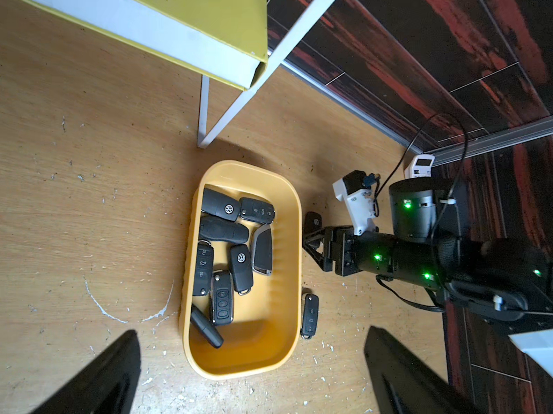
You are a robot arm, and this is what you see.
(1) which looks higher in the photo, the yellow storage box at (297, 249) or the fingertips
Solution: the yellow storage box at (297, 249)
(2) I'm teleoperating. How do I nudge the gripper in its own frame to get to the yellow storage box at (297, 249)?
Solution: 72 mm right, then 127 mm down, then 229 mm forward
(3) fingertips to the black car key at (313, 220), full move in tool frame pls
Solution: 123 mm right, then 140 mm down, then 335 mm forward
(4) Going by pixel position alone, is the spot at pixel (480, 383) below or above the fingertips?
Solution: below
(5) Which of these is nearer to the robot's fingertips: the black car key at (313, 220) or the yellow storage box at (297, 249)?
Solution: yellow storage box
